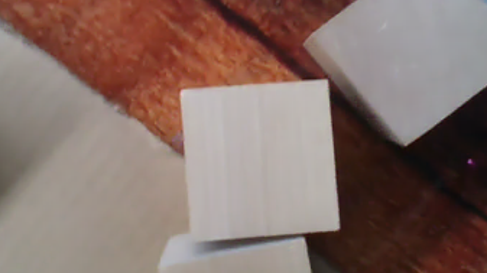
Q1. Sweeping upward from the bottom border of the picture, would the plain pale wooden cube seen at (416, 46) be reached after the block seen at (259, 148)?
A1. yes

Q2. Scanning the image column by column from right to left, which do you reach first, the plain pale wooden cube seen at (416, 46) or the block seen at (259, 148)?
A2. the plain pale wooden cube

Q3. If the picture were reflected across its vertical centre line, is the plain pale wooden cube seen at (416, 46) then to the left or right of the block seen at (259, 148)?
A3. left

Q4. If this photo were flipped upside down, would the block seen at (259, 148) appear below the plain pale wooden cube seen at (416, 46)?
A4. no

